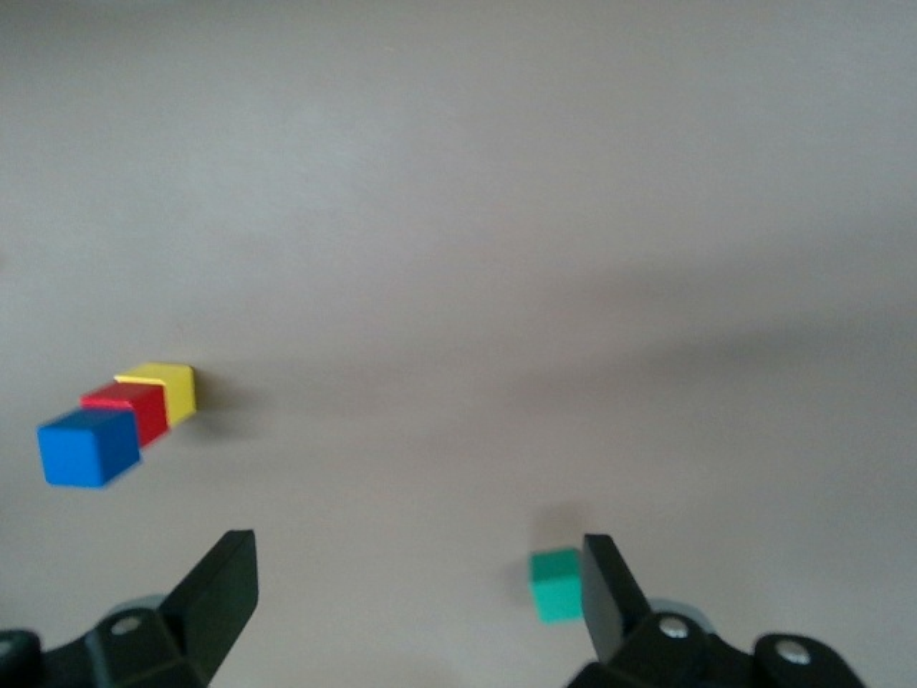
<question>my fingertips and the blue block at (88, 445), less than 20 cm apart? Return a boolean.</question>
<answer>False</answer>
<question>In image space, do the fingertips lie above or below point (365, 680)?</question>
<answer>Above.</answer>
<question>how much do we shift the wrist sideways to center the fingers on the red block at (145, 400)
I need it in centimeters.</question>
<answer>Left by 26.7 cm.</answer>
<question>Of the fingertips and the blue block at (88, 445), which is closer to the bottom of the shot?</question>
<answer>The fingertips.</answer>
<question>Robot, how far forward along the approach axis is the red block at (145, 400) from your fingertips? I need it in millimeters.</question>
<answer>Approximately 326 mm.</answer>
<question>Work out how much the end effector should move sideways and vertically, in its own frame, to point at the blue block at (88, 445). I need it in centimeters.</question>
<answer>Left by 27.4 cm; down by 4.6 cm.</answer>
